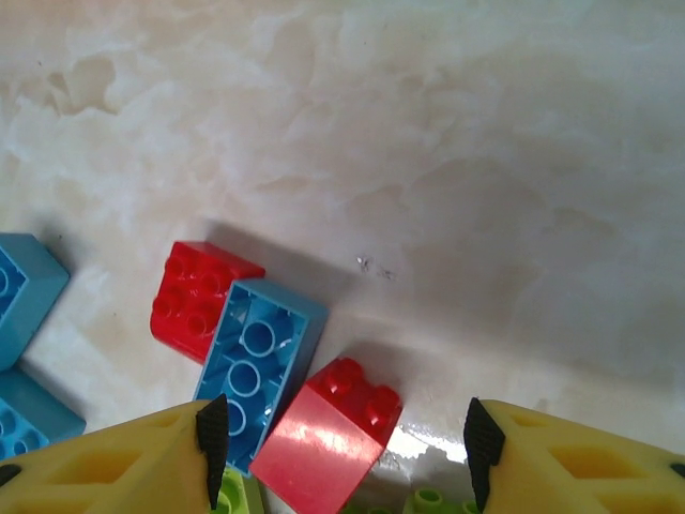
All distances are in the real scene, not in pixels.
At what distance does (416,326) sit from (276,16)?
0.433 ft

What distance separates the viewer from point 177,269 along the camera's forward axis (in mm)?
159

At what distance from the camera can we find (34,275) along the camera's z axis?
0.182m

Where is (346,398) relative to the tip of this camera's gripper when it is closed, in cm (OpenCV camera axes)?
(0.1, 0.9, 4.2)

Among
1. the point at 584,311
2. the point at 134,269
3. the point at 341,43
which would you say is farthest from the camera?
the point at 134,269

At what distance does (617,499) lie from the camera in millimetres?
57

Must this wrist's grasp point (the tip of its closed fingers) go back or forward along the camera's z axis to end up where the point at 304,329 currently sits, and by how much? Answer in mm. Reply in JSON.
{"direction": "forward", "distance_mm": 49}

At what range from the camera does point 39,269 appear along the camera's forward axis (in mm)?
186

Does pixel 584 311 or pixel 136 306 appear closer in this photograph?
pixel 584 311

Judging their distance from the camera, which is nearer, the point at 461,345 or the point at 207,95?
the point at 461,345

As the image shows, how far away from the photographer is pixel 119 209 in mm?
191

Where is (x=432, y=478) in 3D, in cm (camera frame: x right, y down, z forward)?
(3.3, 7.9, 15.3)

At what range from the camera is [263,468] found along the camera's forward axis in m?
0.139

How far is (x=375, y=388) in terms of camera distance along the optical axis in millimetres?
151

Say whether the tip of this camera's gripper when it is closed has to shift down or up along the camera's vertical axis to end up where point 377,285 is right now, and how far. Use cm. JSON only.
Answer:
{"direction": "up", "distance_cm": 2.6}

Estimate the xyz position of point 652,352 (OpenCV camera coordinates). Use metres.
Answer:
(0.098, 0.029, 0.131)

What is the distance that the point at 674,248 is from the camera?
0.422 ft

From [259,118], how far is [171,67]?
4.9cm

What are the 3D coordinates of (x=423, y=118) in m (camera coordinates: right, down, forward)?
(0.029, -0.051, 0.150)

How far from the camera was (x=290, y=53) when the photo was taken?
164 mm

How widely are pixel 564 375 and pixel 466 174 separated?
0.075 m

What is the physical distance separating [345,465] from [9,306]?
0.544 ft

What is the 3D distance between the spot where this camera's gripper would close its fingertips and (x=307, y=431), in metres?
0.046

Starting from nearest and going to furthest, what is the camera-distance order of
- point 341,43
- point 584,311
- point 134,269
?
point 584,311 < point 341,43 < point 134,269

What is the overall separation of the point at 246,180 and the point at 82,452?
4.78 inches

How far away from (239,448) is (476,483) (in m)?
0.094
